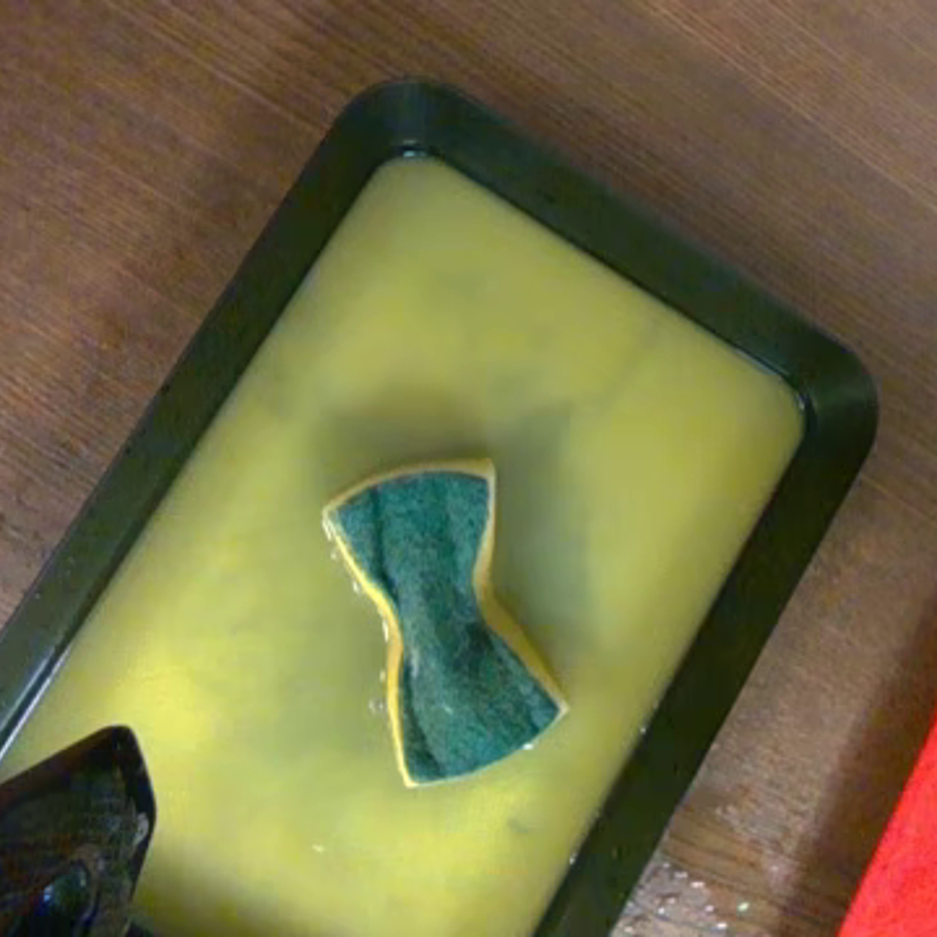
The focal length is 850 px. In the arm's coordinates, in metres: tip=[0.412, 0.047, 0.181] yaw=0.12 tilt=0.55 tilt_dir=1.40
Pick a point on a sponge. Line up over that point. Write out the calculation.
Sponge: at (475, 698)
Going straight down, the gripper lands at: (475, 622)
Offset right in the image ≈ 0.000 m
Offset up in the image ≈ -0.022 m
Image right, in the arm's axes = (cos(yaw), sin(yaw)) = (cos(0.12), sin(0.12)) = (0.993, 0.120)
Image up, in the arm's axes = (-sin(yaw), cos(yaw)) = (-0.120, 0.993)
Move = offset right · image right + offset up · image up = 0.000 · (0.993, 0.120) + (-0.022) · (-0.120, 0.993) = (0.003, -0.022) m
Goal = tip + move = (0.412, 0.047) + (0.003, -0.022) = (0.415, 0.025) m
Distance to move = √(0.003² + (-0.022)²) = 0.022 m
Lined up before moving (within 0.02 m)? 0.022 ≥ 0.02, so no
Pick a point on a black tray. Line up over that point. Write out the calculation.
Black tray: at (409, 115)
Going straight down, the gripper lands at: (475, 622)
Offset right in the image ≈ -0.024 m
Offset up in the image ≈ 0.155 m
Image right, in the arm's axes = (cos(yaw), sin(yaw)) = (cos(0.12), sin(0.12)) = (0.993, 0.120)
Image up, in the arm's axes = (-sin(yaw), cos(yaw)) = (-0.120, 0.993)
Move = offset right · image right + offset up · image up = -0.024 · (0.993, 0.120) + 0.155 · (-0.120, 0.993) = (-0.042, 0.151) m
Goal = tip + move = (0.412, 0.047) + (-0.042, 0.151) = (0.370, 0.198) m
Distance to move = √((-0.042)² + 0.151²) = 0.157 m
Lined up before moving (within 0.02 m)? 0.157 ≥ 0.02, so no
